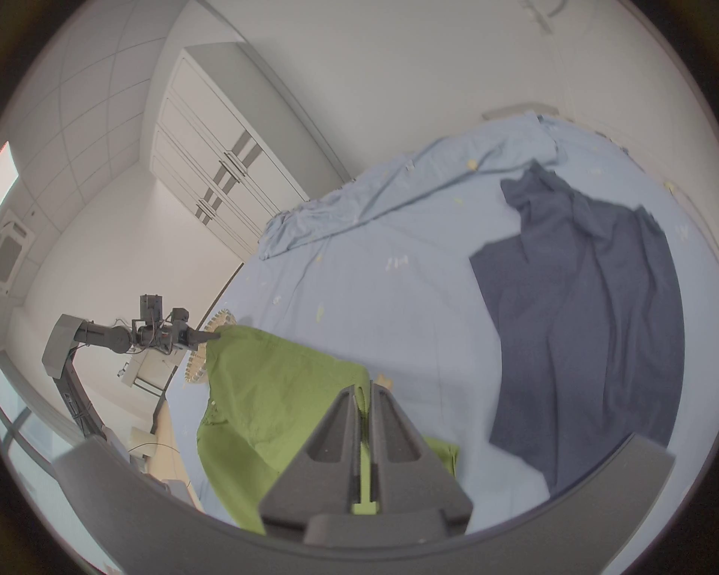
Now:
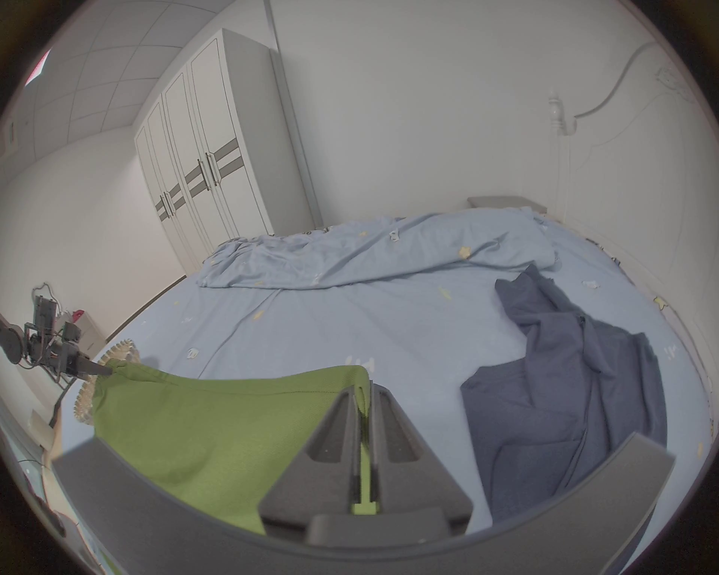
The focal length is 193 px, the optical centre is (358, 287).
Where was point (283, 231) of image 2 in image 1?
[316, 194]
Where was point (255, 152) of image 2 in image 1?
[268, 135]
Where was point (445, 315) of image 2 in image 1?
[458, 215]
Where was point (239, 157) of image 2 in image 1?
[256, 145]
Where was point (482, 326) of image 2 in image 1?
[488, 216]
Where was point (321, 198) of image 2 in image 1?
[341, 155]
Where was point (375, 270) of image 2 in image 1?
[400, 198]
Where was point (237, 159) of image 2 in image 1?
[254, 147]
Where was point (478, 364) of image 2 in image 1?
[483, 241]
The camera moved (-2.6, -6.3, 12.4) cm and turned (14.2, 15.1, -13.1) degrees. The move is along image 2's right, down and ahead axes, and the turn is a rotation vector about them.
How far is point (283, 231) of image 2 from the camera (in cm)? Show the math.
In image 1: (316, 194)
Lens distortion: too large to triangulate
Estimated depth ≈ 122.4 cm
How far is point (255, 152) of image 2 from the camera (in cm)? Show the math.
In image 1: (268, 135)
Lens distortion: too large to triangulate
Estimated depth ≈ 93.2 cm
